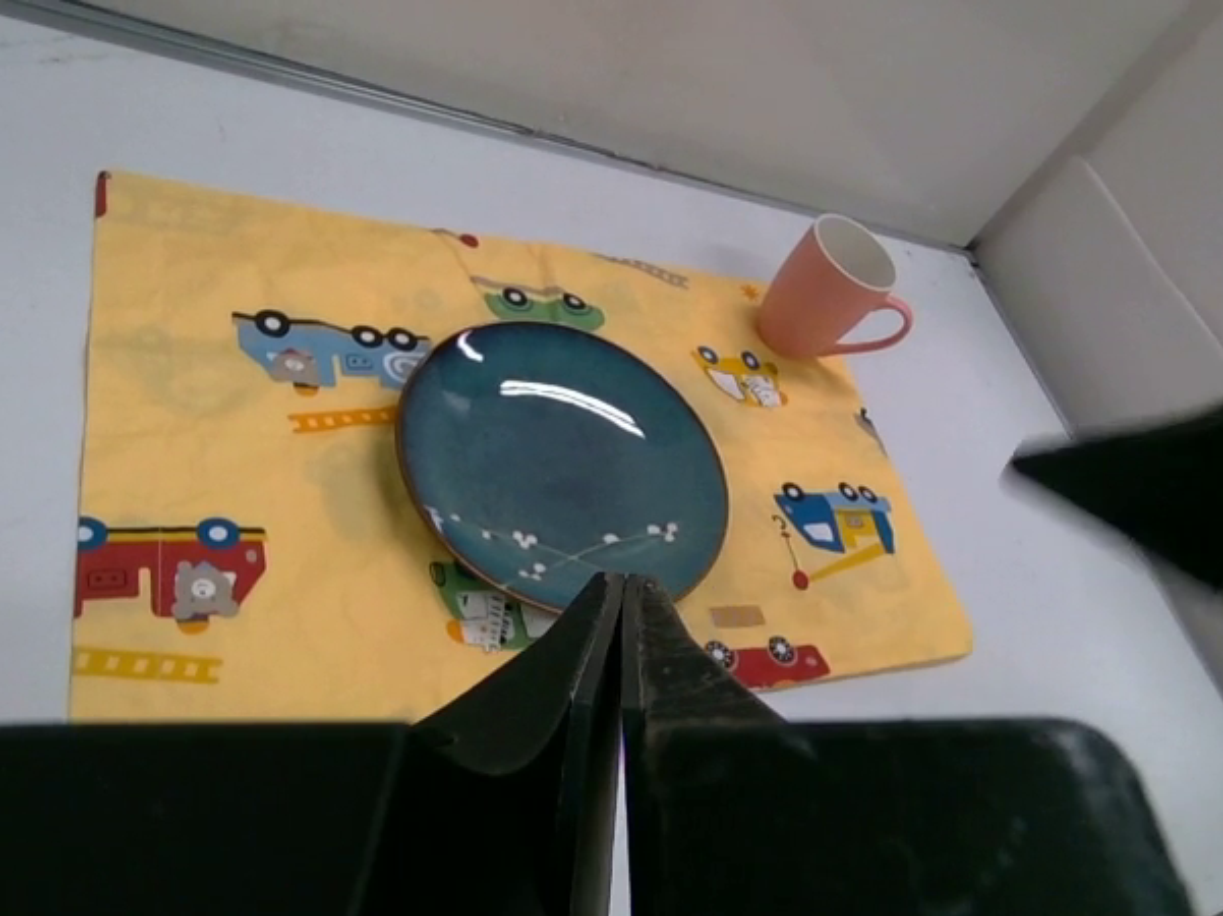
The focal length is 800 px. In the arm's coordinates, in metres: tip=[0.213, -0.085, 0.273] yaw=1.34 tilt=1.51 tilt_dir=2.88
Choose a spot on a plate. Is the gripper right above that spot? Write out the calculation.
Plate: pixel (558, 463)
Where the gripper would land: (369, 853)
Error right in the image: about 0.070 m
Error up in the image: about 0.233 m
Image right, in the arm's axes = (cos(yaw), sin(yaw)) = (cos(1.34), sin(1.34)) = (0.229, 0.973)
Image up, in the arm's axes = (-sin(yaw), cos(yaw)) = (-0.973, 0.229)
Move = error right * image right + error up * image up = 0.070 * (0.229, 0.973) + 0.233 * (-0.973, 0.229) = (-0.211, 0.121) m
Goal = tip + move = (0.213, -0.085) + (-0.211, 0.121) = (0.002, 0.036) m
Length of the move = sqrt((-0.211)^2 + 0.121^2) = 0.243 m
Lined up (within 0.02 m)? 0.243 >= 0.02, so no
